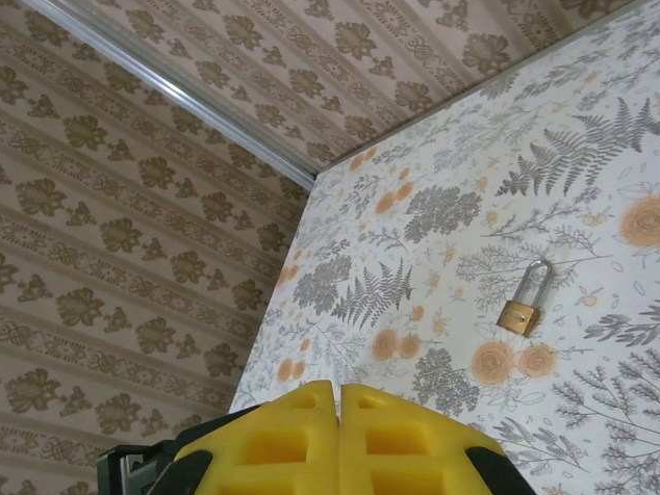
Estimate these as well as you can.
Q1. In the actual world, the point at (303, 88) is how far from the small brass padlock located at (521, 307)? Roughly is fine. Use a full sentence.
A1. distance from the point at (303, 88) to the small brass padlock located at (521, 307) is roughly 0.57 m

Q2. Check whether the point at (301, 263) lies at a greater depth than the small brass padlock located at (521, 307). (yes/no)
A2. Yes.

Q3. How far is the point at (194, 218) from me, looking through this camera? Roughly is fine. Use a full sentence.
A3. Looking through the camera, the point at (194, 218) is about 0.82 m away.

